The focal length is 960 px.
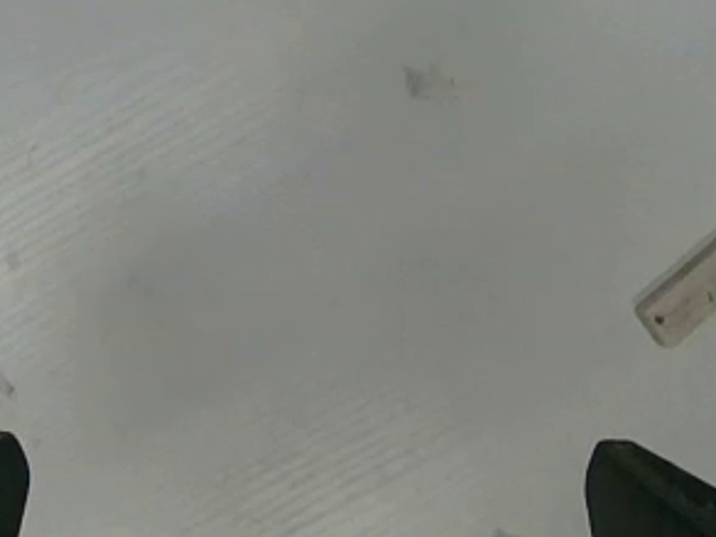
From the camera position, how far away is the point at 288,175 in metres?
0.364

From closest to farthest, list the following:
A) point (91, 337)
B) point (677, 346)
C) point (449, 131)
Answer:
point (91, 337), point (449, 131), point (677, 346)

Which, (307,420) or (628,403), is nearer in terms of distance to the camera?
(307,420)

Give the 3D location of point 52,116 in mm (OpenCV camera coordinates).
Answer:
(-109, -54, 345)

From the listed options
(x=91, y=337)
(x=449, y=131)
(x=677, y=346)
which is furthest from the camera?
(x=677, y=346)

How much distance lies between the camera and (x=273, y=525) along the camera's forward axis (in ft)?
1.208

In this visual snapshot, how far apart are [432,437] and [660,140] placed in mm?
151

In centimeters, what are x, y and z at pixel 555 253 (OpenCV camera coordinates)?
(7.9, -0.5, 38.7)

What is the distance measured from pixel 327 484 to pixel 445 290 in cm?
8.9

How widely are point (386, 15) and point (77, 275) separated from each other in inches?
5.92

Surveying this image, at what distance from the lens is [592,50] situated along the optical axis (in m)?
0.386

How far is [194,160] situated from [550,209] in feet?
0.461

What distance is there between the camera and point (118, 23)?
349mm

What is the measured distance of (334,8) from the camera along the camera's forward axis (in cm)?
36.5

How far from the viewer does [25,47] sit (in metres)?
0.342

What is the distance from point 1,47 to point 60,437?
14.1 cm

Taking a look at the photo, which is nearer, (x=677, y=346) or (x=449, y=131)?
(x=449, y=131)

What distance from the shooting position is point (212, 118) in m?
0.357

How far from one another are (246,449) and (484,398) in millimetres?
97

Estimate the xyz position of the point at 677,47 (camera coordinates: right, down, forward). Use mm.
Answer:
(128, -88, 394)

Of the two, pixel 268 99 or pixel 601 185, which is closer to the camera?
pixel 268 99

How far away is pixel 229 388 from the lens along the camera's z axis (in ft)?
1.189

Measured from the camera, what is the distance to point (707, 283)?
392mm
